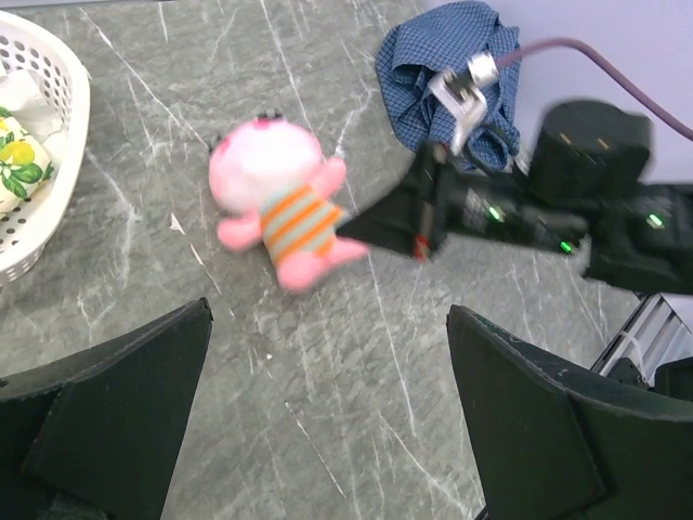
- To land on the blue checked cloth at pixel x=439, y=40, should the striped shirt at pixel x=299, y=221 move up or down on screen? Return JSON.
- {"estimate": "up"}
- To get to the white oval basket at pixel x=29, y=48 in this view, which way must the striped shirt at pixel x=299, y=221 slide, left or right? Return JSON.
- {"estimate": "left"}
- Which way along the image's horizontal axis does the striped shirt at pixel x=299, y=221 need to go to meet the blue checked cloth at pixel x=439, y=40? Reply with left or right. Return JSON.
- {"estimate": "right"}
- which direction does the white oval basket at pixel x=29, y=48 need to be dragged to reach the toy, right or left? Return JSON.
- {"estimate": "right"}
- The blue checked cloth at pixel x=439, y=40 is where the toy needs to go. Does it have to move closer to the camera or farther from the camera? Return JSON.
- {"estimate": "farther"}
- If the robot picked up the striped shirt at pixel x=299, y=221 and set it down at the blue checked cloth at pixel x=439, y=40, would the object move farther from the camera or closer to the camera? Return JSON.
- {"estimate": "farther"}
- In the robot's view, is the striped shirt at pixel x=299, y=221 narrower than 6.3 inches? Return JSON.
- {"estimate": true}
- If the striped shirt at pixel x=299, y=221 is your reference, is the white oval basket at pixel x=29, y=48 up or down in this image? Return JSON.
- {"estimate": "up"}
